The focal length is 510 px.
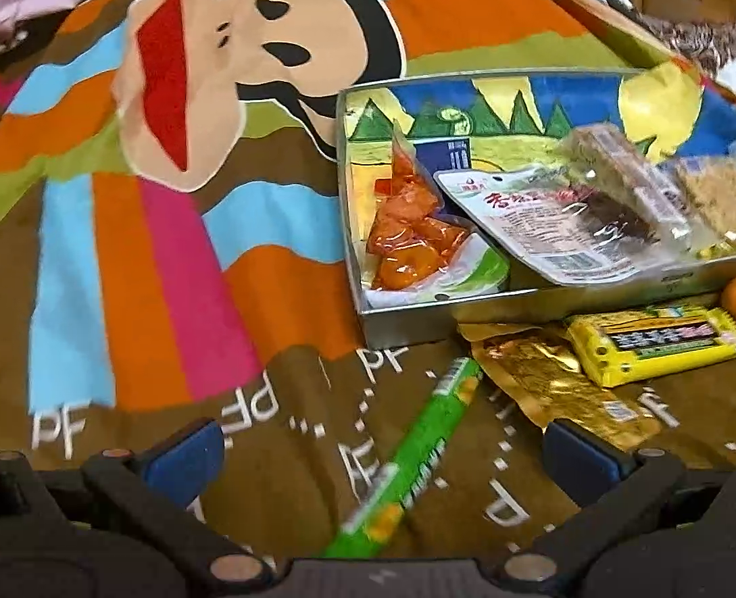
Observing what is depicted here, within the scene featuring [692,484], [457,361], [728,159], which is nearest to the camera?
[692,484]

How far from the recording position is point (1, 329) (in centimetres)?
21.8

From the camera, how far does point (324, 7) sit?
1.530ft

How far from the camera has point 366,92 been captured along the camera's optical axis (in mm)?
418

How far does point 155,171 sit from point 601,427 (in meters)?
0.34

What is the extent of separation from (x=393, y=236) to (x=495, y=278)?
0.07m

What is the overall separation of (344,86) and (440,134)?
0.352 ft

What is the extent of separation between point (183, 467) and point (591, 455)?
0.313 feet

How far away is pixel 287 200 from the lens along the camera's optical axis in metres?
0.33

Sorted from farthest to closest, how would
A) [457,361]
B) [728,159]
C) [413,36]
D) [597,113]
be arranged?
[413,36], [597,113], [728,159], [457,361]

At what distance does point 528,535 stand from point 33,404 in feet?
0.77

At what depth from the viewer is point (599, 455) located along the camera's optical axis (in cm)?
10.1

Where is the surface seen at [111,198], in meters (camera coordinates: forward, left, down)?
(0.325, 0.187, -0.072)

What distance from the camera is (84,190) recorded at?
320 mm

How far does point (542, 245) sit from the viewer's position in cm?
28.1

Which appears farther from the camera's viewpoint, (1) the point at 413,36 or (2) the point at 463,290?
(1) the point at 413,36

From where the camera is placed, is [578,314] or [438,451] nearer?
[438,451]

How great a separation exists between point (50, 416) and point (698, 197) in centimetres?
43.0

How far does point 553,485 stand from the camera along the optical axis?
19.6 centimetres

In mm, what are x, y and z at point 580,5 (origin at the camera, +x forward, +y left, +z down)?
(483, -250, -351)

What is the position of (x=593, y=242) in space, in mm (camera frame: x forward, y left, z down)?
(282, -136, -35)

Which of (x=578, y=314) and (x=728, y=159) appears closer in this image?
(x=578, y=314)

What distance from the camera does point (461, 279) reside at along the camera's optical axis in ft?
0.90
